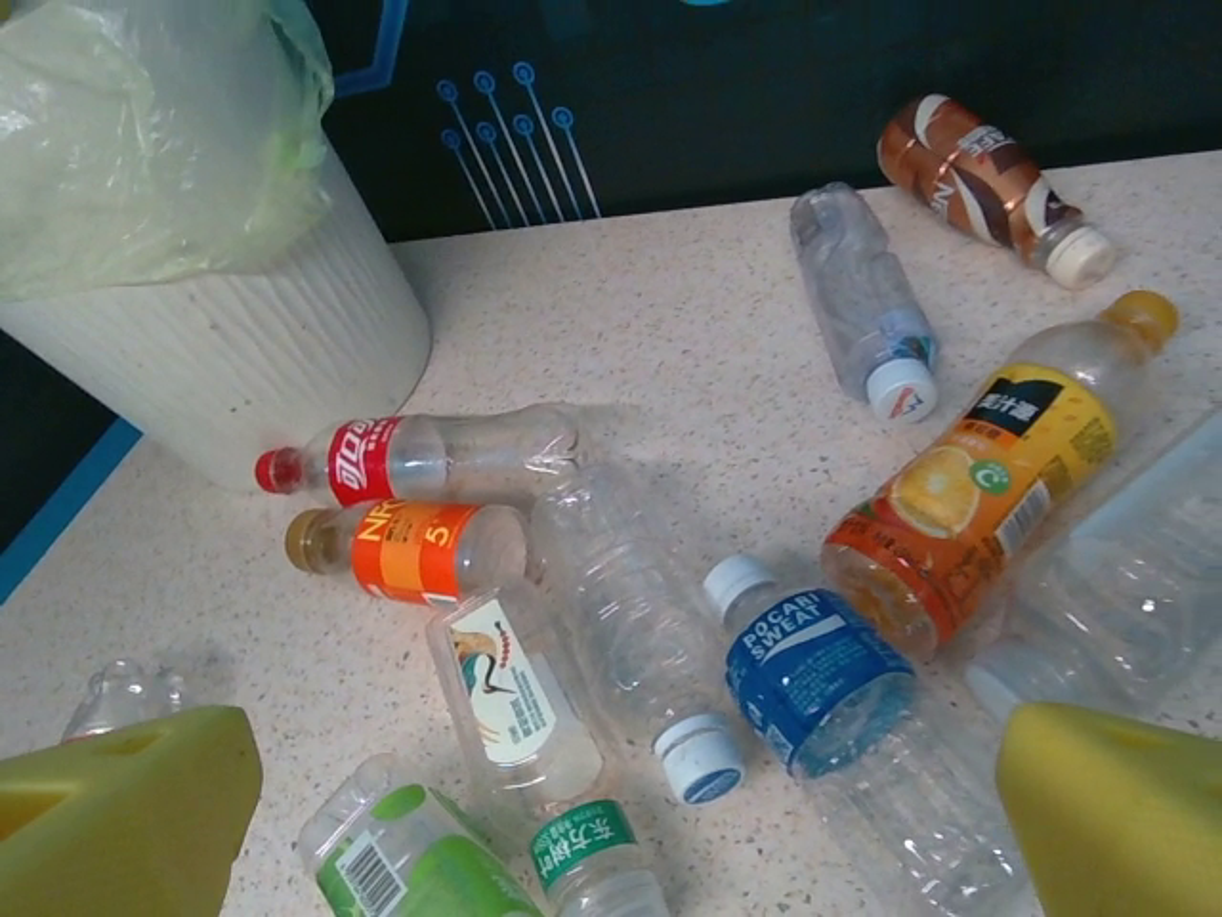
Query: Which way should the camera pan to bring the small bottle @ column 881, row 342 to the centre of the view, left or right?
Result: Right.
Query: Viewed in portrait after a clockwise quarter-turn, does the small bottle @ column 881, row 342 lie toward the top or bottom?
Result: Bottom.
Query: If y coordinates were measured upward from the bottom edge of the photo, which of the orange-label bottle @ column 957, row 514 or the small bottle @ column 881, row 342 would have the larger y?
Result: The small bottle.
